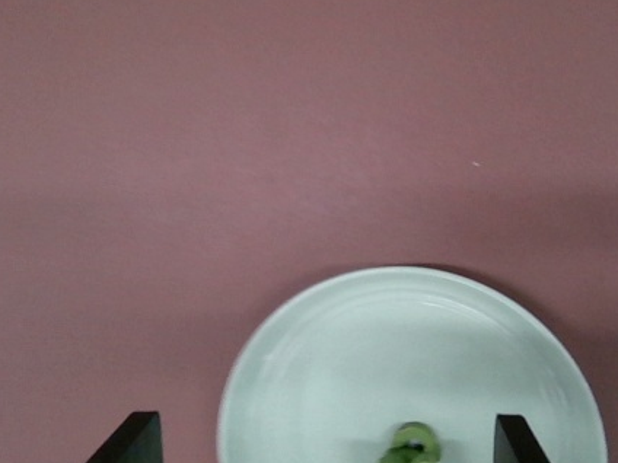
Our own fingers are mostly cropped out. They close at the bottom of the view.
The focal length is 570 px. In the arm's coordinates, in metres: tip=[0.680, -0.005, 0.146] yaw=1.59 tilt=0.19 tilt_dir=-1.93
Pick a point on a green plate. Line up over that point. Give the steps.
Green plate: pixel (330, 357)
Spot straight below the gripper: (392, 339)
Offset right in the picture ≈ -0.035 m
Offset up in the picture ≈ -0.010 m
Picture right, in the arm's axes = (cos(yaw), sin(yaw)) = (cos(1.59), sin(1.59)) = (-0.019, 1.000)
Picture up, in the arm's axes = (-sin(yaw), cos(yaw)) = (-1.000, -0.019)
Move = offset right * picture right + offset up * picture up = -0.035 * (-0.019, 1.000) + (-0.010) * (-1.000, -0.019) = (0.011, -0.035) m
New position = tip + move = (0.680, -0.005) + (0.011, -0.035) = (0.691, -0.040) m
Distance to move = sqrt(0.011^2 + (-0.035)^2) = 0.037 m
Lined up before moving (within 0.02 m)? 0.037 >= 0.02, so no
